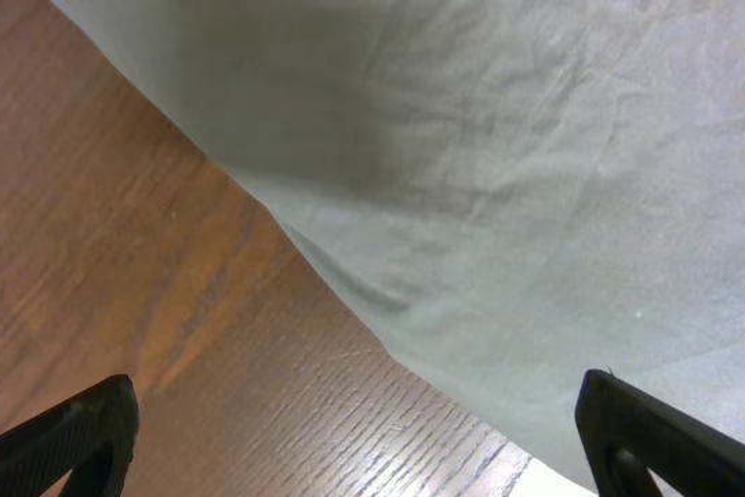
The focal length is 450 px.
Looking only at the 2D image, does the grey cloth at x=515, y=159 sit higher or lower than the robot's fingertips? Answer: higher
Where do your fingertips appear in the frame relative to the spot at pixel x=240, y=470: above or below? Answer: above
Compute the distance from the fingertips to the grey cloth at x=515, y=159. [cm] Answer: ~13.3 cm
